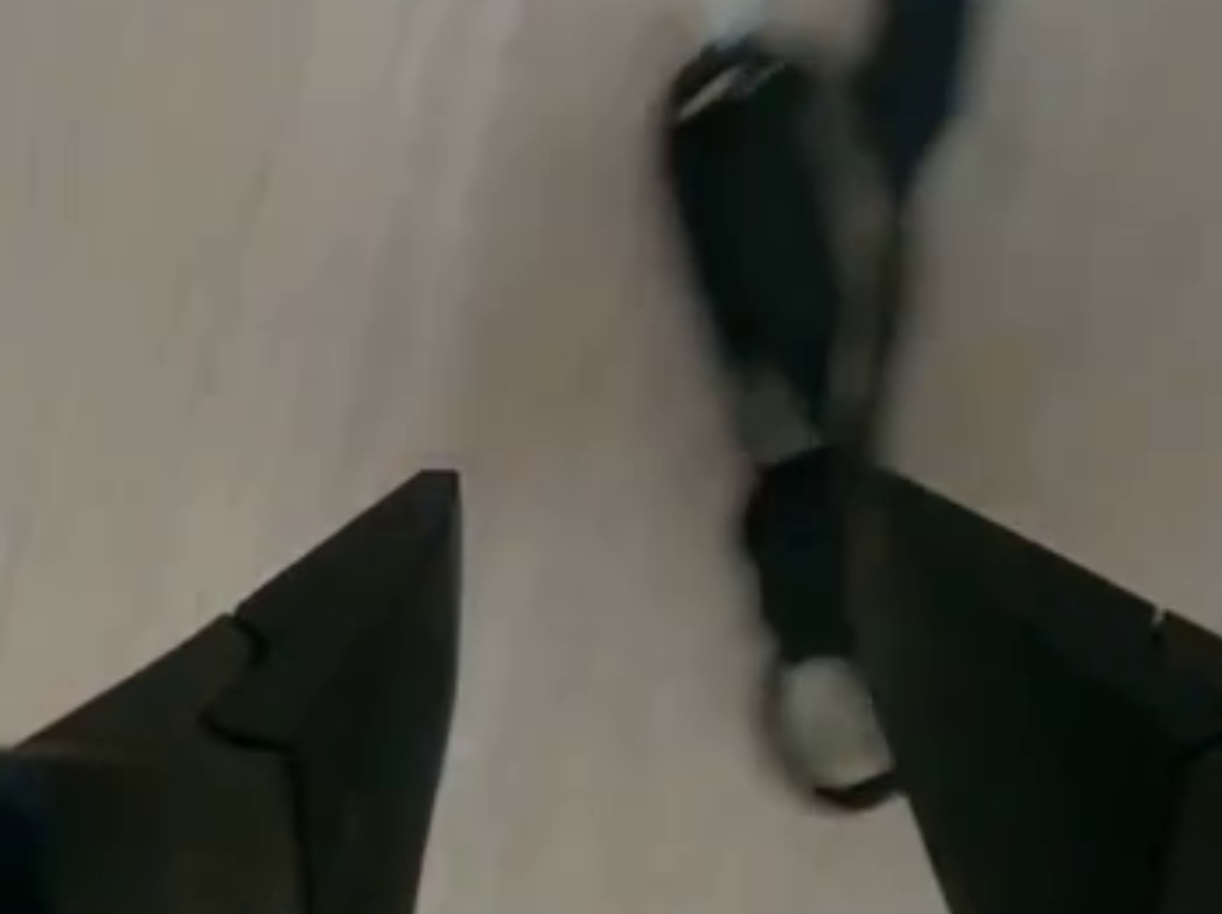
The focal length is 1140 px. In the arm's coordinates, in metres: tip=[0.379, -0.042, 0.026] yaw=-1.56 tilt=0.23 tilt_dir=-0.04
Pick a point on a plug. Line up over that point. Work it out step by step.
Plug: pixel (789, 253)
Where the gripper would land: (621, 430)
Error right in the image ≈ 0.018 m
Error up in the image ≈ 0.023 m
Image right, in the arm's axes = (cos(yaw), sin(yaw)) = (cos(-1.56), sin(-1.56)) = (0.011, -1.000)
Image up, in the arm's axes = (-sin(yaw), cos(yaw)) = (1.000, 0.011)
Move = error right × image right + error up × image up = 0.018 × (0.011, -1.000) + 0.023 × (1.000, 0.011) = (0.023, -0.018) m
Target = tip + move = (0.379, -0.042) + (0.023, -0.018) = (0.402, -0.060) m
Distance to move = √(0.023² + (-0.018)²) = 0.029 m
Already lined up (within 0.02 m)? 0.029 ≥ 0.02, so no
